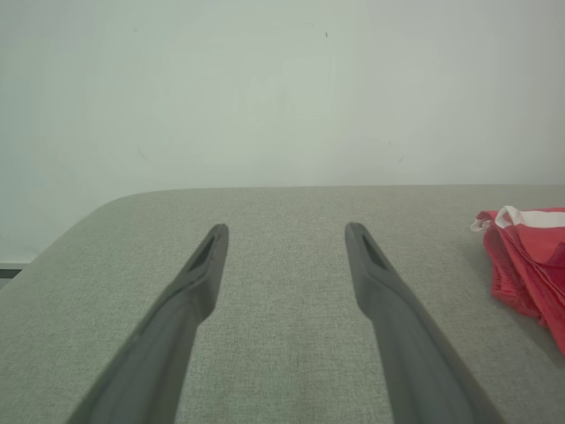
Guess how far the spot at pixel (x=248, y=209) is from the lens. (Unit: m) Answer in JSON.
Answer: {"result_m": 0.414}
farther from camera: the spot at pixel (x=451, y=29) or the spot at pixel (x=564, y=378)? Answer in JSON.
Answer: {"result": "spot at pixel (x=451, y=29)"}
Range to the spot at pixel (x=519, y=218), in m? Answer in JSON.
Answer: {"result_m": 0.253}
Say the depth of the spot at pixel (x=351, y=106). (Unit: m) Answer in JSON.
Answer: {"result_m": 0.625}
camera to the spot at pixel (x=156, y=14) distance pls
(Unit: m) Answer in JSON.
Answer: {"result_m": 0.551}
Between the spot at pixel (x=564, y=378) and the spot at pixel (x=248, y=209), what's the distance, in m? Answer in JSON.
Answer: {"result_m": 0.362}
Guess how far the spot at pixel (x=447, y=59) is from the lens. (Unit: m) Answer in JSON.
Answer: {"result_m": 0.589}
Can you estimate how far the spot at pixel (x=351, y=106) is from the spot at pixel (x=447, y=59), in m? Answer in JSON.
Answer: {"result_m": 0.215}
